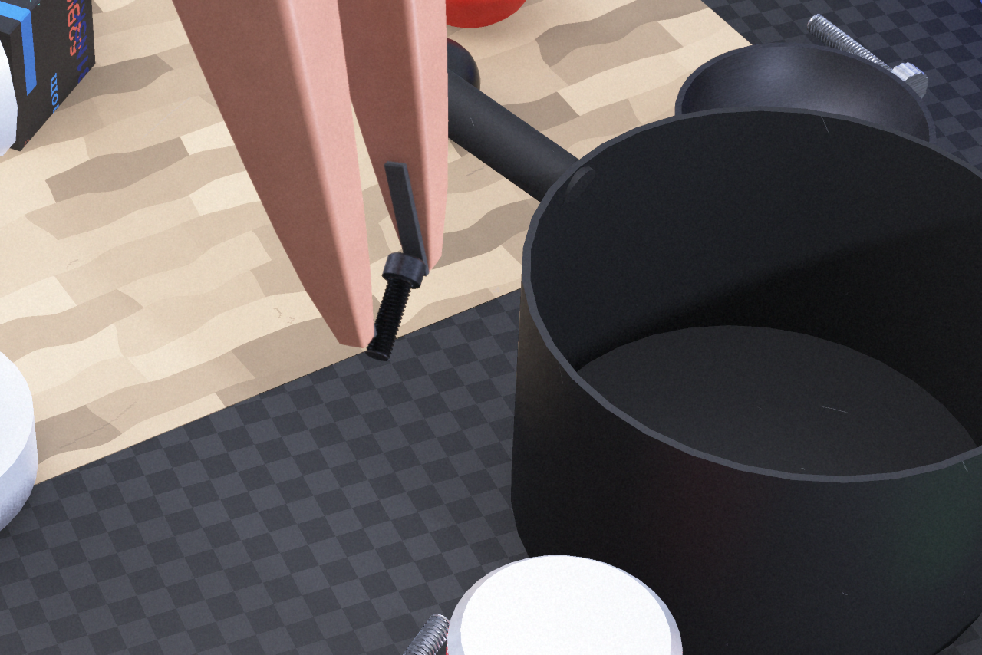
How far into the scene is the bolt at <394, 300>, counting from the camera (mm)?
592 mm
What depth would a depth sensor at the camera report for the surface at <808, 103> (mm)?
1173 mm
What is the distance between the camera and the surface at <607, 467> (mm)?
893 mm
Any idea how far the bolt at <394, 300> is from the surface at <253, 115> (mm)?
73 mm
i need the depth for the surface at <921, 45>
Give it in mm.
1229 mm
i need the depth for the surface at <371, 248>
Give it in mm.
1101 mm
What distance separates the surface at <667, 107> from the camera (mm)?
1182 mm
